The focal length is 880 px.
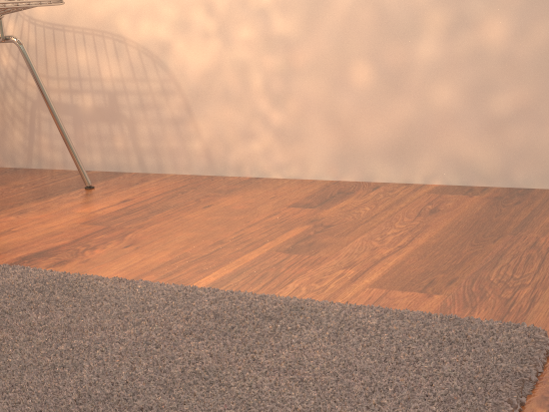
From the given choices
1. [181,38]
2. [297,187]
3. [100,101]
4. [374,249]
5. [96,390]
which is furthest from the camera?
[100,101]

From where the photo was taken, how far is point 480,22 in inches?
78.1

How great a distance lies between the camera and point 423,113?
82.0 inches

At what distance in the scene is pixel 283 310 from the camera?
121 centimetres

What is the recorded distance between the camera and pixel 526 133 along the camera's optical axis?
199cm

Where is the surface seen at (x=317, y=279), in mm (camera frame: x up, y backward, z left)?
(-119, -1421, -70)

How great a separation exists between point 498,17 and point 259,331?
1.11 m

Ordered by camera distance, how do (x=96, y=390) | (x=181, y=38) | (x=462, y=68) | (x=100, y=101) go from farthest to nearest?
(x=100, y=101) > (x=181, y=38) > (x=462, y=68) > (x=96, y=390)

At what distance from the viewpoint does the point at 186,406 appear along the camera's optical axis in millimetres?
929

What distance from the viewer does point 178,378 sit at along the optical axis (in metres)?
1.00

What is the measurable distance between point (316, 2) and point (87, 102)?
0.74 metres

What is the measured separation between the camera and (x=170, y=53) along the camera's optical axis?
2.35 m

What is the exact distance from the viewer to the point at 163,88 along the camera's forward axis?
7.83 ft

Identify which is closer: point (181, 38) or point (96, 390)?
point (96, 390)

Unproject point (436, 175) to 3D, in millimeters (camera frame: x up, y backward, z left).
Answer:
(68, -2097, -374)

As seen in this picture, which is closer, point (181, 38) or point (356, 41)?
point (356, 41)

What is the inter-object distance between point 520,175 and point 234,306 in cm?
99

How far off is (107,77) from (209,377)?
5.27 feet

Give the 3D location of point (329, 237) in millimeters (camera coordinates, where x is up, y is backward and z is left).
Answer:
(-61, -1676, -104)

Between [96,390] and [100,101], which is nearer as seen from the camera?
[96,390]

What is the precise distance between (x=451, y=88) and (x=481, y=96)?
2.7 inches

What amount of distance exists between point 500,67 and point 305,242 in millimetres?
651

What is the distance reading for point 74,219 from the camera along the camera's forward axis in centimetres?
194
